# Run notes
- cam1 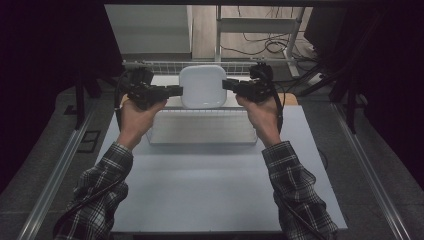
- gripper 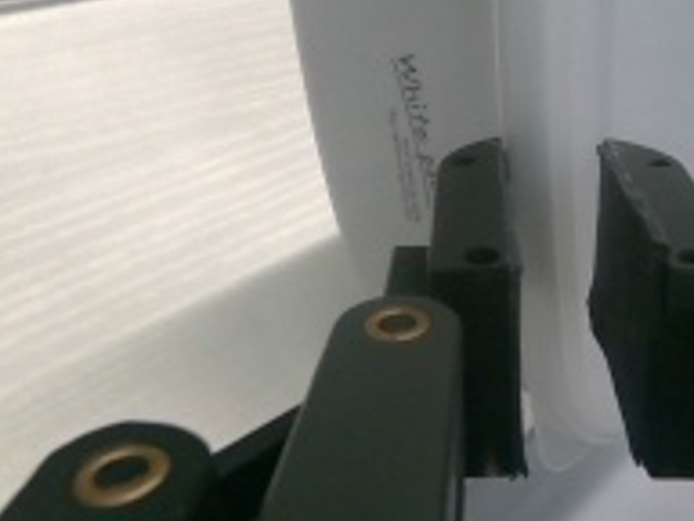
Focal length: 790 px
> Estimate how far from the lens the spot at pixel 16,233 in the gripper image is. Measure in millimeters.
426 millimetres.
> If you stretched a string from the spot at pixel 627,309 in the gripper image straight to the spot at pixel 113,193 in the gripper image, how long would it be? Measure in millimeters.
398 millimetres.
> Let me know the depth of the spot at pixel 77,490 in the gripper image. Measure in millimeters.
63 millimetres.
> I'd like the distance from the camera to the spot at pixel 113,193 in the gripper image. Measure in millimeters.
452 millimetres.
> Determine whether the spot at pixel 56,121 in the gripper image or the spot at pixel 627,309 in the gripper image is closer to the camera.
The spot at pixel 627,309 in the gripper image.
